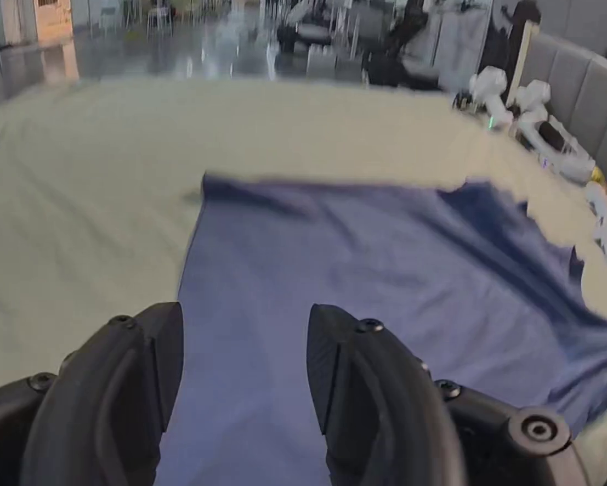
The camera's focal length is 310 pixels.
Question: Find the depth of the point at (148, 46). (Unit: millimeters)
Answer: about 3363 millimeters

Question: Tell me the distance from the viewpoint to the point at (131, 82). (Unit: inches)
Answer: about 29.7 inches

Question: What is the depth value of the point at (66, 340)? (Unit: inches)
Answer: about 9.2 inches

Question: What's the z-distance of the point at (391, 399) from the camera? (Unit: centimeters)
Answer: about 6.7 centimeters

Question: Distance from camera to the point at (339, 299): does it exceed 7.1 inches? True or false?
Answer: true

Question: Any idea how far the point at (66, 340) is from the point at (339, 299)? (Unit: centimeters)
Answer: about 28.2 centimeters

